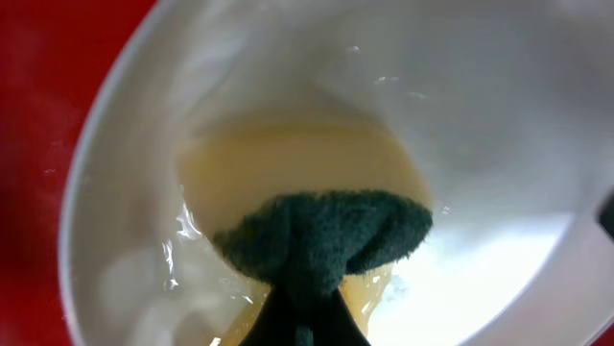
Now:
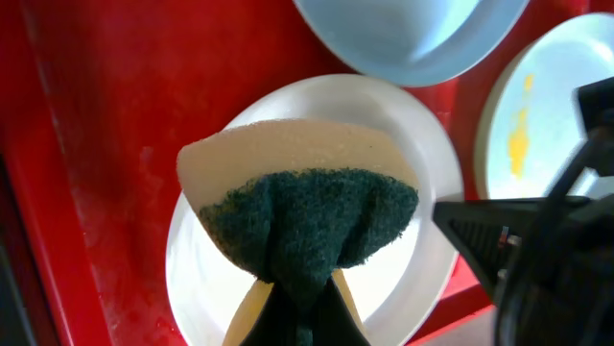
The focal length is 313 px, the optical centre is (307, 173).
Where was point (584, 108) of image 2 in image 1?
moved
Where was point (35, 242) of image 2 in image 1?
out of view
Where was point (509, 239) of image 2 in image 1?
out of view
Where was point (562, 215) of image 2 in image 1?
moved
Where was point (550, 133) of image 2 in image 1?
out of view
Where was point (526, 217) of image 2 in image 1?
out of view
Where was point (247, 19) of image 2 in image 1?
out of view
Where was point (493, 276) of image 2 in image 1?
out of view
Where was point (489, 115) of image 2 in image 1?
out of view
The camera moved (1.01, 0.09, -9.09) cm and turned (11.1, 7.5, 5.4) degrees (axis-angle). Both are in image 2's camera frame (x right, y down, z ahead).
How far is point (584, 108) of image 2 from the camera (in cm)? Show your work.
Same point in image 1: it moved, so can't triangulate
Depth by eye ≈ 12.9 cm
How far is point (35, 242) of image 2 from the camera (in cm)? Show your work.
Same point in image 1: out of view, so can't triangulate
Depth by eye ≈ 12.4 cm
